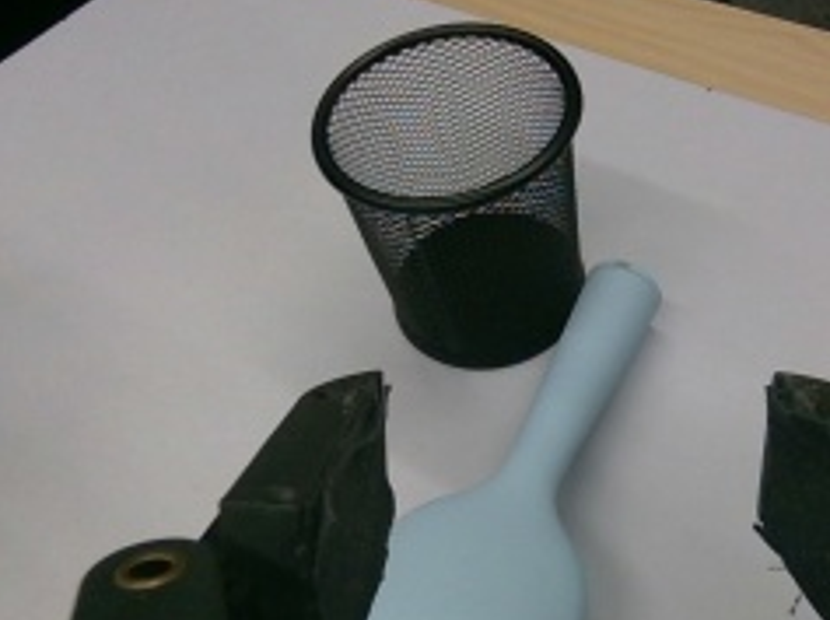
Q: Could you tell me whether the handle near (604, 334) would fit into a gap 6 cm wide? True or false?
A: True.
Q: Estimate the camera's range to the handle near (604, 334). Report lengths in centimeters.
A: Estimated at 28.4 cm.
